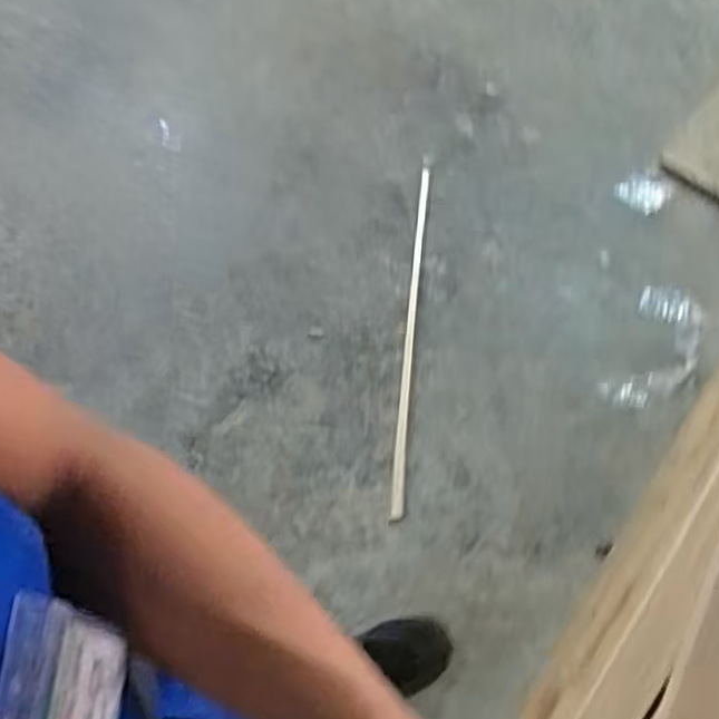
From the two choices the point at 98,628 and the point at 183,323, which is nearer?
the point at 98,628

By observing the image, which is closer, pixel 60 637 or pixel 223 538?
pixel 60 637

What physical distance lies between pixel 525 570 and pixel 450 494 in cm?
17.6

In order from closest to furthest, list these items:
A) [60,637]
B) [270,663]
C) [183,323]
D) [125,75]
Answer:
1. [60,637]
2. [270,663]
3. [183,323]
4. [125,75]

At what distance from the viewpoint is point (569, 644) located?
482 millimetres

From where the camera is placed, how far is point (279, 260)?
169.5 cm

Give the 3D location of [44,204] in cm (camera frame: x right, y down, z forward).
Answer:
(-59.3, -27.7, 175.9)

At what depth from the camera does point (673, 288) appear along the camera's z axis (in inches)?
57.26

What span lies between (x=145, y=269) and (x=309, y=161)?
0.389 meters

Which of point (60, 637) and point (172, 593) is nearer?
point (60, 637)

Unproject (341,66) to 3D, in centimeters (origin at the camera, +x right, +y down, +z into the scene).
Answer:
(-2.7, -57.7, 188.0)

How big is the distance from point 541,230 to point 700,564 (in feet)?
3.805

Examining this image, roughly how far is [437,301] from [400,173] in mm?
300

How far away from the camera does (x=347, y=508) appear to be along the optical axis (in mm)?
1370

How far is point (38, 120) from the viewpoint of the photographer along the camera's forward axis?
187.2 cm

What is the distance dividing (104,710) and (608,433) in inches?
46.67

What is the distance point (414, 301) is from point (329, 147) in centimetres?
42.2

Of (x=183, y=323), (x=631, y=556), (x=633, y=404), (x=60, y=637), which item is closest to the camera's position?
(x=60, y=637)

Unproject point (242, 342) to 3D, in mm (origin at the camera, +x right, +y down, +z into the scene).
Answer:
(-204, -19, 1578)

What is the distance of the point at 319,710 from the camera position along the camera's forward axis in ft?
1.078

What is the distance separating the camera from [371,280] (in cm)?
160.9

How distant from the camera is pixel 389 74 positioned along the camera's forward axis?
1790 mm

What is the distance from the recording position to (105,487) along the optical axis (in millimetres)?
339
